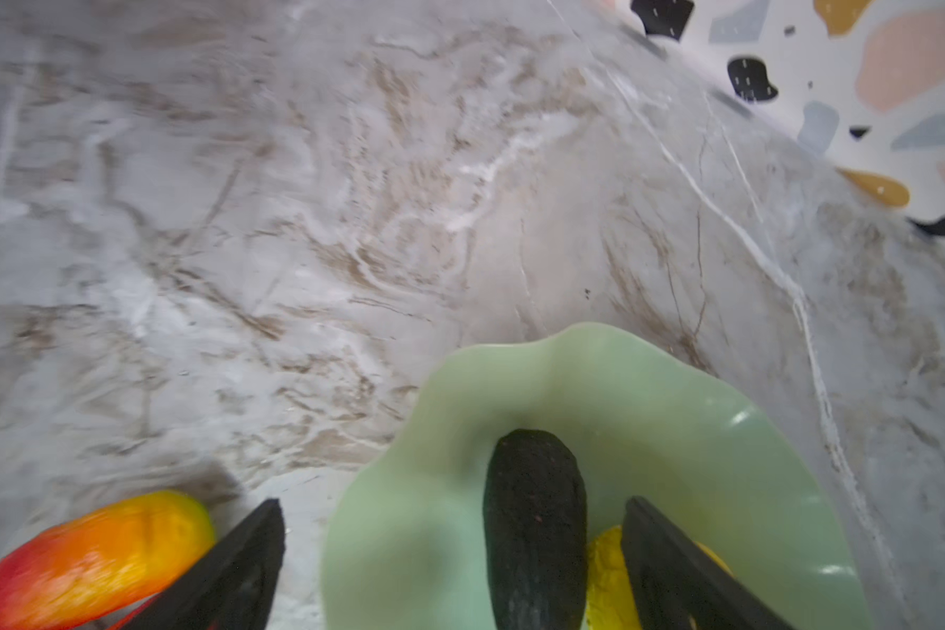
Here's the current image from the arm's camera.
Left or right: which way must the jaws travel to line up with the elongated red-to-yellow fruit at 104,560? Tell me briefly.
For the elongated red-to-yellow fruit at 104,560, it's left.
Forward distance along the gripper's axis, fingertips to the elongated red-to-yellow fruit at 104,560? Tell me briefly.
Still 3.0 cm.
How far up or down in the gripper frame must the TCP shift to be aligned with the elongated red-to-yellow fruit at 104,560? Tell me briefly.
Shift 6.7 cm down.
